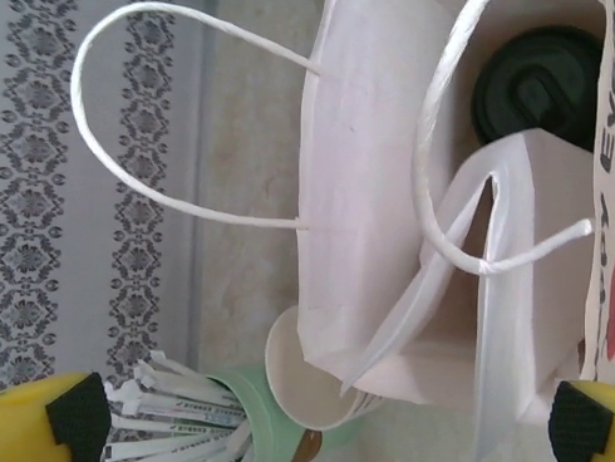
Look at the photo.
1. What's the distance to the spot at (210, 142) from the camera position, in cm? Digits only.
67.4
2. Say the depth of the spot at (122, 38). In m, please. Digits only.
0.622
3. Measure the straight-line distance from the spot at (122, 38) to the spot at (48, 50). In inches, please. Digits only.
3.8
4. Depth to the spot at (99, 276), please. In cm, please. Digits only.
60.6
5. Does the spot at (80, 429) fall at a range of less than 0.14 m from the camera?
Yes
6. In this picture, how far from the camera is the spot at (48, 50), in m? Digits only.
0.554
